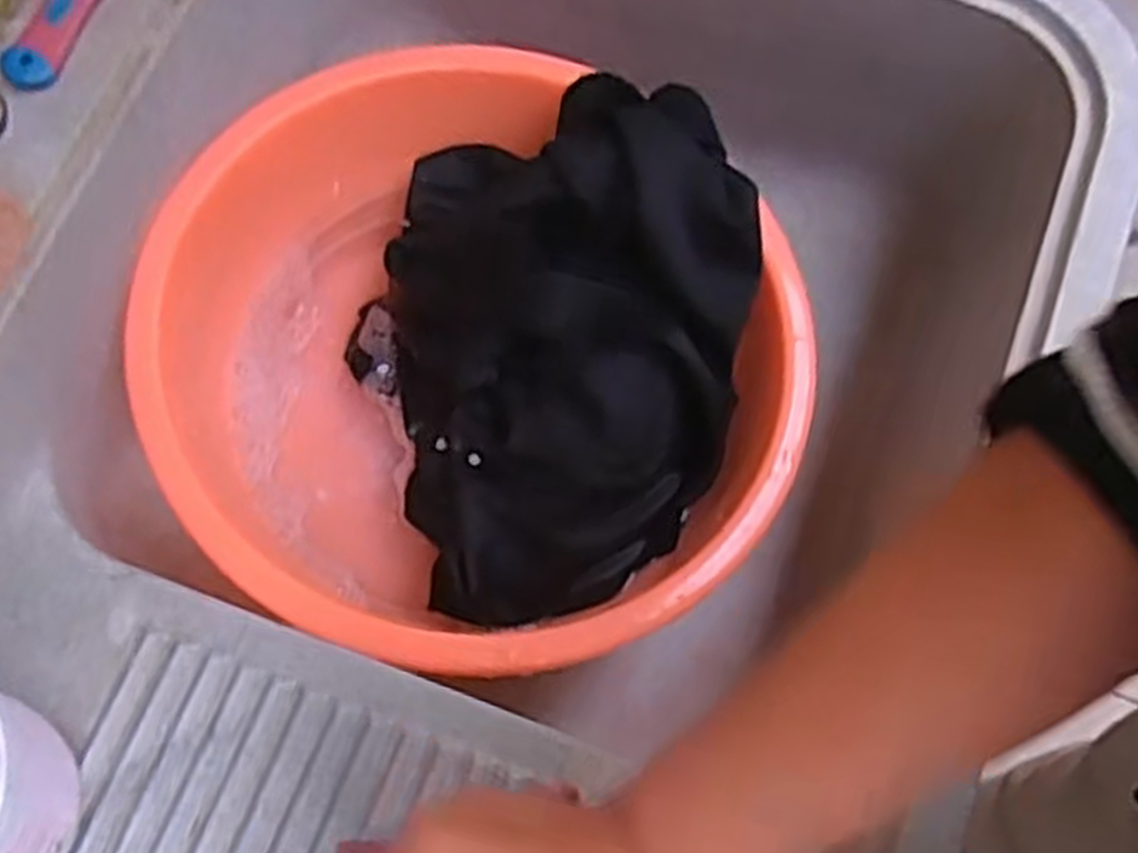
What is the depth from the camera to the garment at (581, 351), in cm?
60.2
